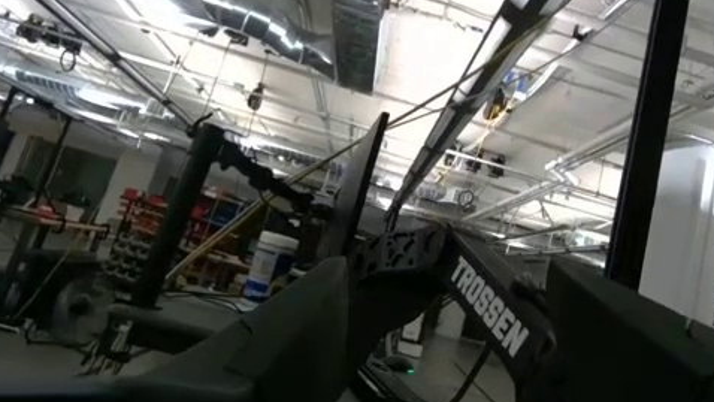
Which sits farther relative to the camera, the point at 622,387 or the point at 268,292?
the point at 268,292

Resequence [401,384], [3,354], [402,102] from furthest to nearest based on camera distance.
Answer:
1. [402,102]
2. [3,354]
3. [401,384]

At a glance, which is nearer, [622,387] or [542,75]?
[622,387]

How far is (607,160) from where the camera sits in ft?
12.725

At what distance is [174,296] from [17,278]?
3.160 m

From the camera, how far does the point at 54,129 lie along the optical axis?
16.089 feet

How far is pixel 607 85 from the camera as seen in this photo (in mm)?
3159

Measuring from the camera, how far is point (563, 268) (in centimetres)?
9.4

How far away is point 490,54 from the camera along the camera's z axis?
2.140 m

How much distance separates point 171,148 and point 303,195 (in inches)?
178.87

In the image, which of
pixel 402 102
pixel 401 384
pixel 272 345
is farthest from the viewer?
pixel 402 102

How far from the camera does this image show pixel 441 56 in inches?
134.26

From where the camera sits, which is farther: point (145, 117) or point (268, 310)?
point (145, 117)

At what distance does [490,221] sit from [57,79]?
15.411 ft

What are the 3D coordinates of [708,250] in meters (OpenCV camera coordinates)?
(2.336, 0.329, 2.979)

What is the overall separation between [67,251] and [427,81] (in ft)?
9.705

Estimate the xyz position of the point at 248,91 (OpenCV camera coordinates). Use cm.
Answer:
(-108.2, -110.5, 500.6)

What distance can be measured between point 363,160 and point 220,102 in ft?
15.327

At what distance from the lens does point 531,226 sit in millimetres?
5065

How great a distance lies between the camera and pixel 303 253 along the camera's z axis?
4.649ft

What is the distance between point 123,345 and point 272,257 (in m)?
0.464

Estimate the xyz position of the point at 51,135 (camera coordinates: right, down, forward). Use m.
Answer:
(-2.892, -0.629, 4.878)

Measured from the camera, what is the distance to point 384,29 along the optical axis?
3107 millimetres
